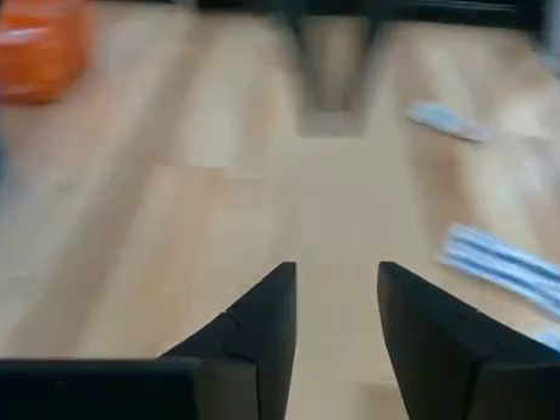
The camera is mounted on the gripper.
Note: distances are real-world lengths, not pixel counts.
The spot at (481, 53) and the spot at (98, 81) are 0.407 m apart.
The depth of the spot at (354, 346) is 0.202 m.
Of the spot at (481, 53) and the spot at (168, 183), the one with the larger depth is the spot at (481, 53).
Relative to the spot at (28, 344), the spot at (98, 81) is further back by 0.174 m.
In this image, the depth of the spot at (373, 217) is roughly 0.263 m.
